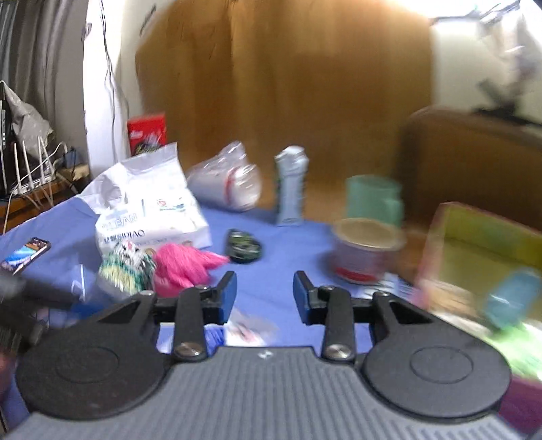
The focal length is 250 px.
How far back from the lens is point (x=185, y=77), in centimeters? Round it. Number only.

55

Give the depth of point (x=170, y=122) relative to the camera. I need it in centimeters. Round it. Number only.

62

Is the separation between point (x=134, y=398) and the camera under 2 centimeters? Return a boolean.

false

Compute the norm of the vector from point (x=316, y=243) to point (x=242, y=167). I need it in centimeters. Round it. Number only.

21

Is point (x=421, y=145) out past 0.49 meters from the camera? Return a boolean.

false

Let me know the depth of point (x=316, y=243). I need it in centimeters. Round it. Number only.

36

